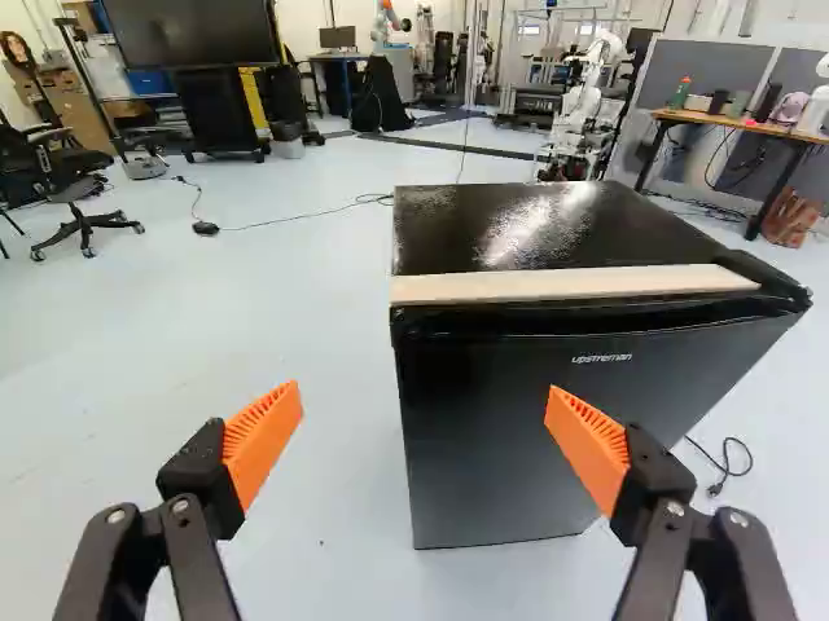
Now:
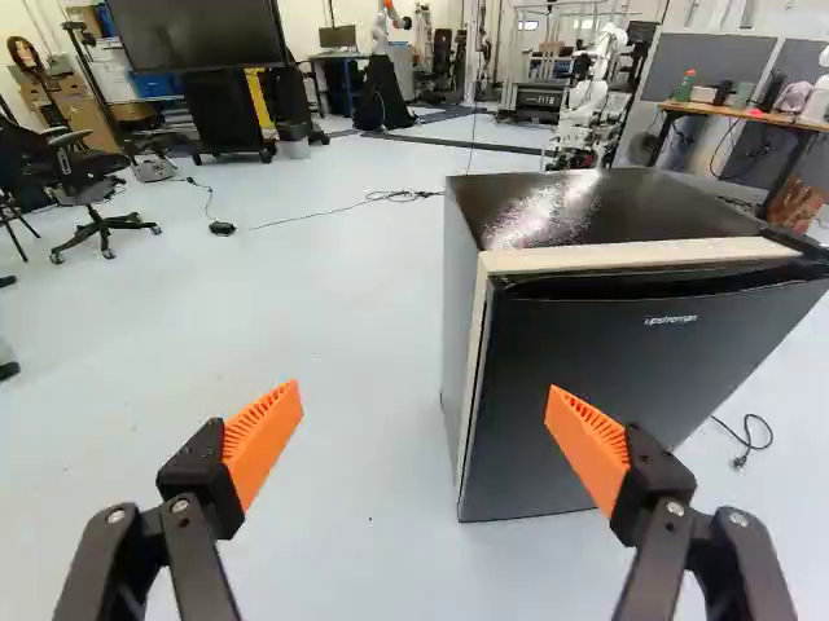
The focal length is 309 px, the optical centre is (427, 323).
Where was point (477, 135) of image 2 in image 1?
[474, 138]
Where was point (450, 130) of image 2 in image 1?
[447, 133]
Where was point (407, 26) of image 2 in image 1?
[406, 28]
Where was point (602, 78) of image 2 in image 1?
[596, 84]
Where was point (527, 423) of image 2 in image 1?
[461, 458]
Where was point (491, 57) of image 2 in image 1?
[492, 61]
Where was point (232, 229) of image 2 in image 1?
[216, 230]
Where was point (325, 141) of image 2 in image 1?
[321, 142]
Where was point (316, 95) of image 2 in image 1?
[315, 95]
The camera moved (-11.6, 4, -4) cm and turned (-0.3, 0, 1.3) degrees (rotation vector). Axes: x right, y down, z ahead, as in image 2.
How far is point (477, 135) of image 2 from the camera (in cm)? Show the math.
Same point in image 1: (474, 138)
Lens distortion: small
Without the rotation = (474, 138) rotated by (0.3, 0, -1.3) degrees = (470, 135)
Shift in x = 470 - 477 = -7 px, too small to triangulate
Estimated depth ≈ 459.1 cm
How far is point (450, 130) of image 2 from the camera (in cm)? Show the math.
Same point in image 1: (447, 133)
Lens distortion: small
Without the rotation = (447, 133) rotated by (0.3, 0, -1.3) degrees = (443, 130)
Shift in x = 443 - 450 = -7 px, too small to triangulate
Estimated depth ≈ 496.3 cm
